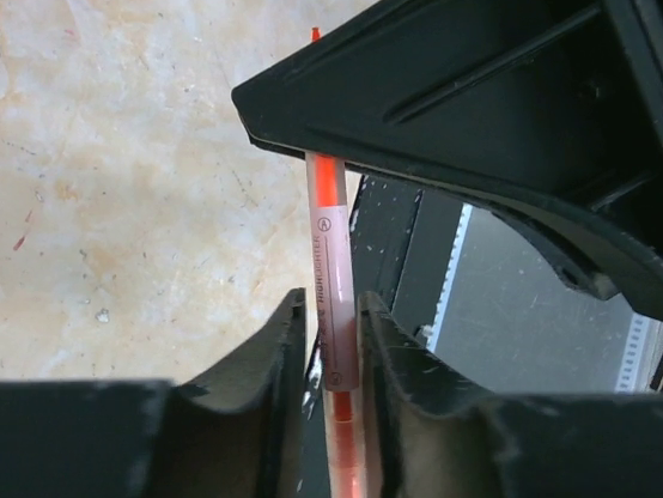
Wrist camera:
Which one's further back, pixel (242, 471) or pixel (425, 363)?
Answer: pixel (425, 363)
Tell me how far into the scene pixel (231, 469) sits, measured from the camera.
Answer: 2.0 inches
Check whether pixel (175, 358) lies at a greater depth than pixel (487, 438).
Answer: yes
Of pixel (310, 356) and pixel (194, 295), is the latter farther from the camera?
Answer: no
Based on this photo, what's the distance between pixel (487, 438) and pixel (175, 358)?
Answer: 13.2 inches
Using depth, how far is pixel (231, 469) from pixel (194, 295)?
Answer: 11.9 inches
what's the real distance pixel (242, 471) to pixel (310, 356)
Answer: 13.5 inches
